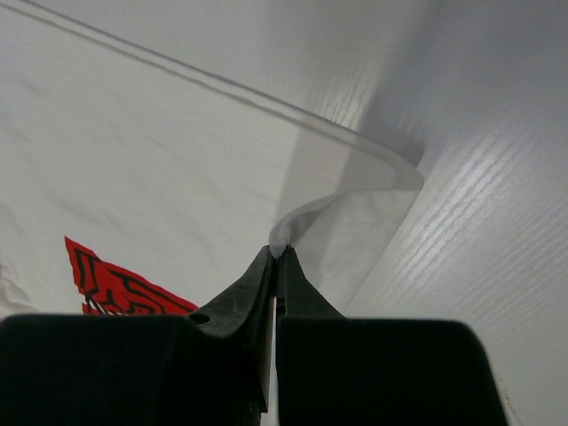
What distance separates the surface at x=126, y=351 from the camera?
~3cm.
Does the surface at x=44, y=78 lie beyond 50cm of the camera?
No.
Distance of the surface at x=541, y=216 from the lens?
~17cm.
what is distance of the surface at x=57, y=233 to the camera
~36cm.
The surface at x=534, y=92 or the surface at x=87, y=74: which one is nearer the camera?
The surface at x=534, y=92.
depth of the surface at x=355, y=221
~21cm.
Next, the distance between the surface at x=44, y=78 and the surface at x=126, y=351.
~29cm.
